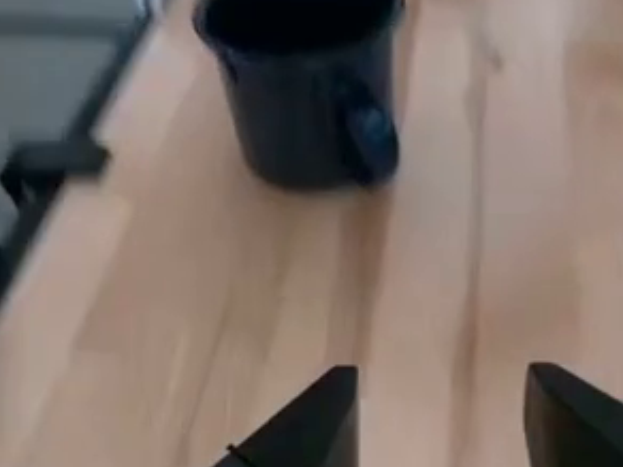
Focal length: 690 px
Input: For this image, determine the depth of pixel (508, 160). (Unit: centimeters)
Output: The distance between the lens and pixel (508, 160) is 37.6 centimeters.
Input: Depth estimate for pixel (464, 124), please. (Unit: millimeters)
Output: The distance between the lens and pixel (464, 124) is 398 millimeters.
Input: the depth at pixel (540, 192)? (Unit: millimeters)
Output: Measured from the camera, pixel (540, 192) is 359 millimeters away.
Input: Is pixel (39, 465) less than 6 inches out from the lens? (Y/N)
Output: N
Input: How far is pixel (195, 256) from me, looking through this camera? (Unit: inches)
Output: In camera coordinates, pixel (195, 256) has a depth of 14.0 inches.
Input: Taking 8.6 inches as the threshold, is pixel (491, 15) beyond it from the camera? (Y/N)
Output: Y
